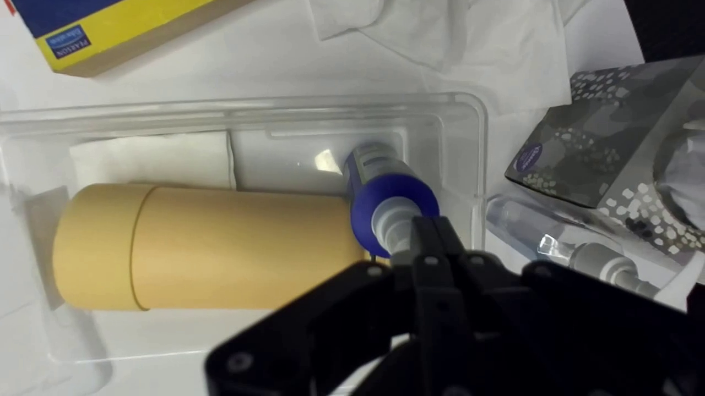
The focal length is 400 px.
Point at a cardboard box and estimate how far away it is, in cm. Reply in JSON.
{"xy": [91, 33], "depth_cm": 28.0}
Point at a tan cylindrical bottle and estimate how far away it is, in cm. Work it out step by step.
Location: (162, 246)
Edges: (208, 190), (208, 307)
Apparent size = 307 - 190 = 117 px
Actual size ≈ 8.6 cm
Depth = focal length · actual size / apparent size = 400 · 8.6 / 117 = 29.4 cm
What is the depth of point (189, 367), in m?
0.392
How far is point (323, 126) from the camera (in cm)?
35.2
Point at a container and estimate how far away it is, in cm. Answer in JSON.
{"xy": [294, 133], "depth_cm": 35.1}
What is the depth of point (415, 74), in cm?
35.1
